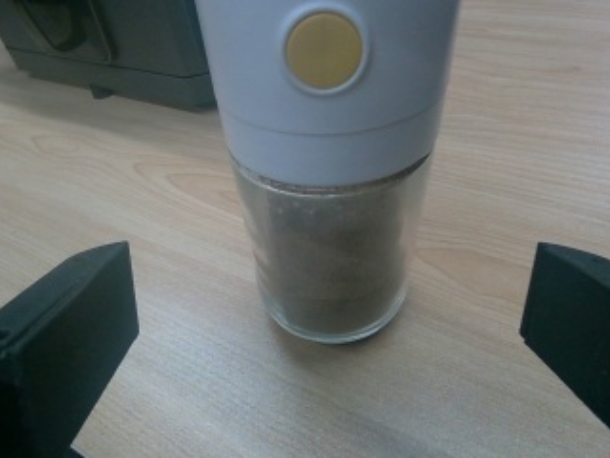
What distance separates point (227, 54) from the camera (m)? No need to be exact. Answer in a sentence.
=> Point (227, 54) appears at a camera distance of 0.08 m.
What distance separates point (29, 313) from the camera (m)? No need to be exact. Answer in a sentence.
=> Point (29, 313) appears at a camera distance of 0.06 m.
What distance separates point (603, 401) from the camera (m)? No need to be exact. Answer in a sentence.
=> Point (603, 401) appears at a camera distance of 0.07 m.
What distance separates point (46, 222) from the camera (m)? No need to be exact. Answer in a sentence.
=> Point (46, 222) appears at a camera distance of 0.20 m.
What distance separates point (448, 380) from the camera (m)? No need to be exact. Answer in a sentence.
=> Point (448, 380) appears at a camera distance of 0.13 m.
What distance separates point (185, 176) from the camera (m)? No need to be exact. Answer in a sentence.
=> Point (185, 176) appears at a camera distance of 0.22 m.
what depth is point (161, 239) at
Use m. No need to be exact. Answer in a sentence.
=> By my estimate, point (161, 239) is 0.19 m from the camera.
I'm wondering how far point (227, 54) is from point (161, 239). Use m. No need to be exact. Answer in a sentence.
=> A straight line from point (161, 239) to point (227, 54) would be 0.13 m long.
